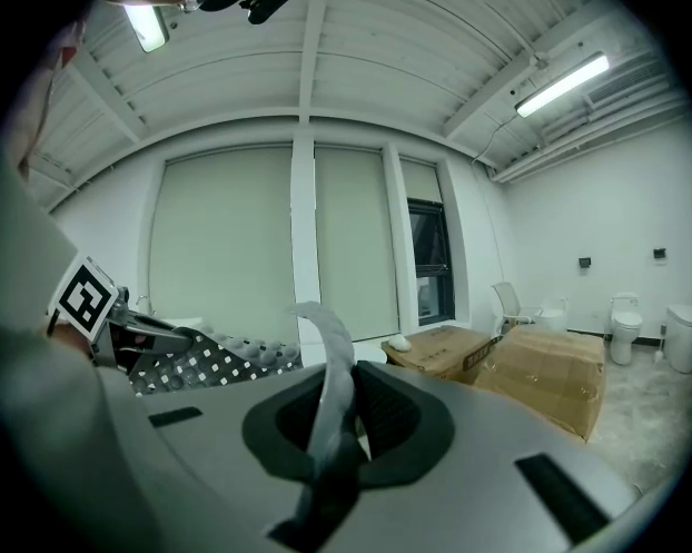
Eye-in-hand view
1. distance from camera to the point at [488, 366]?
2.1 ft
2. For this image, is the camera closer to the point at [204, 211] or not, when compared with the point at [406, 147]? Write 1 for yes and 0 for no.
1
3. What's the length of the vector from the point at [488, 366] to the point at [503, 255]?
7.6 ft
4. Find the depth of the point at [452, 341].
3.5 ft
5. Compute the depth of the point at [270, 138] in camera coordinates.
4.6 ft
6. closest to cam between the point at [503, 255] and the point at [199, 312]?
the point at [199, 312]
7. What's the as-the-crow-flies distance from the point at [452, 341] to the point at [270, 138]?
8.3 ft
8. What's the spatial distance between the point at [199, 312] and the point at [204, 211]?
3.1 ft
